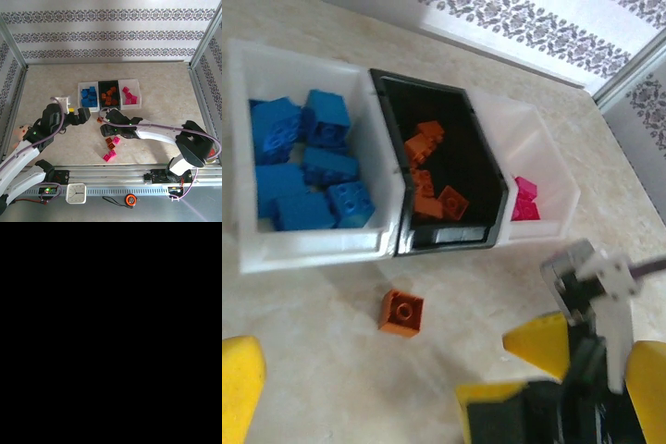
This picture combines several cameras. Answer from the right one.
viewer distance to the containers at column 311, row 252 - 28.0 cm
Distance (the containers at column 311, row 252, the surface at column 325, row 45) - 31.1 cm
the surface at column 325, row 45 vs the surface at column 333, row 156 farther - the surface at column 325, row 45
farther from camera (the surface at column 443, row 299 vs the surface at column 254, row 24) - the surface at column 254, row 24
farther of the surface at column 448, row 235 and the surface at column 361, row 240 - the surface at column 448, row 235
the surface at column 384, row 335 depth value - 31.2 cm
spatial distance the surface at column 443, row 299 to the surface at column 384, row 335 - 7.3 cm
